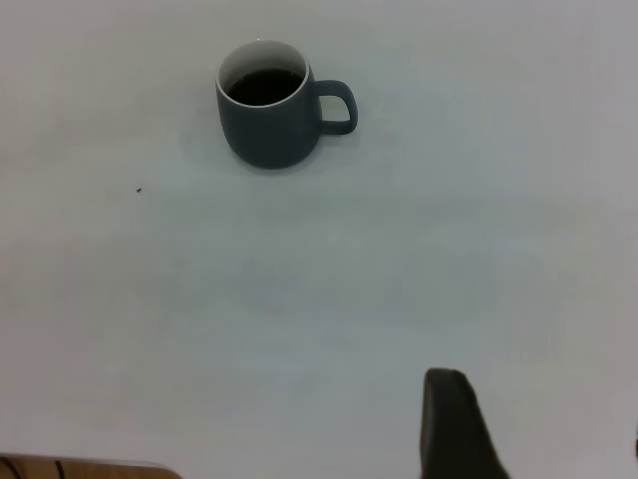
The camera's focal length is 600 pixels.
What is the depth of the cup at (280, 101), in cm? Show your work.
True size ≈ 11.3 cm
Endpoints: (248, 44), (309, 151)
Size in the image = sqrt((309 - 248)^2 + (151 - 44)^2) = 123 px
Depth = focal length * true size / size in the image = 600 * 11.3 / 123 = 55.1 cm
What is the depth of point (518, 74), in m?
0.619
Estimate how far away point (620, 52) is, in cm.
62.7
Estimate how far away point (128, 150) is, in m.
0.593
